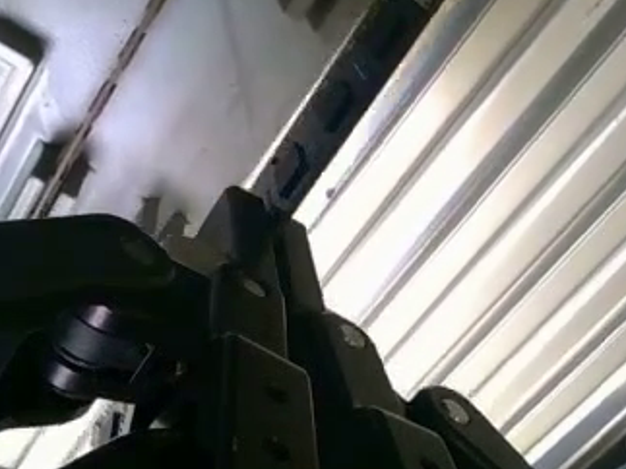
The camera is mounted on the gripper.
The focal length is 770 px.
<question>Of the two, the point at (169, 444) and the point at (276, 107), which one is farther back? Reply in plain English.</question>
<answer>The farther one is the point at (276, 107).</answer>
<question>dist the point at (247, 64) to the ram seen at (152, 16)? (Unit: millimeters) Reply in plain English.</question>
<answer>About 31 millimetres, straight-line.</answer>
<question>How far into the scene is the point at (247, 64), counting from the camera? (Unit: millimeters) Reply in plain English.</question>
<answer>Somewhere near 226 millimetres.</answer>
